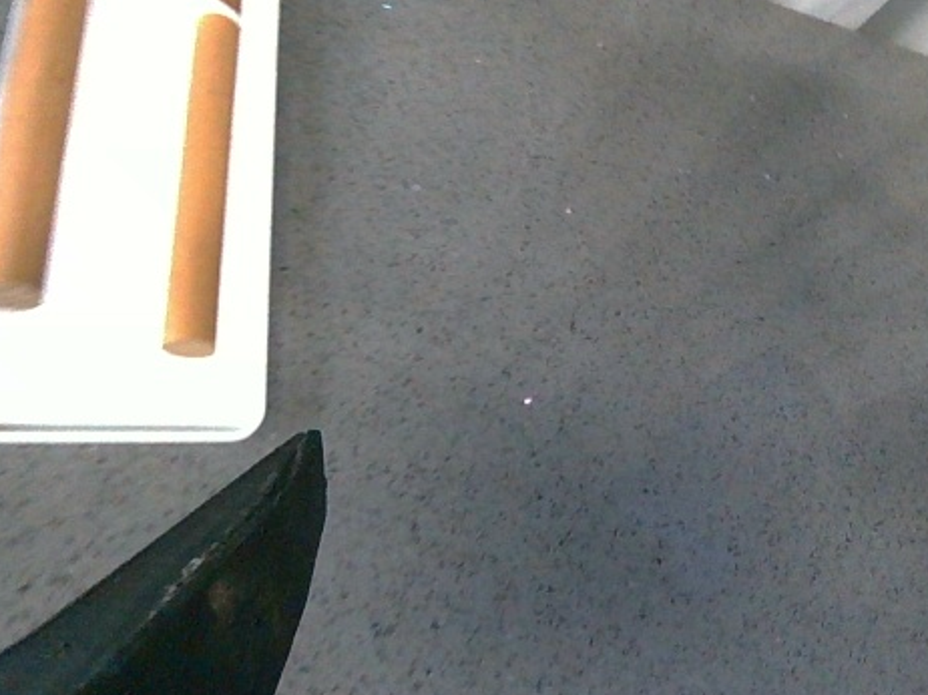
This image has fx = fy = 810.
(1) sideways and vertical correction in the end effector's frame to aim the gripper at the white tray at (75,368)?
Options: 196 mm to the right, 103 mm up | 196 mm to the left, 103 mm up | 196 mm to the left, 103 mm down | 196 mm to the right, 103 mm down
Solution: 196 mm to the left, 103 mm down
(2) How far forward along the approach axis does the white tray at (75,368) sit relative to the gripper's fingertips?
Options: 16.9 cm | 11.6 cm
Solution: 16.9 cm
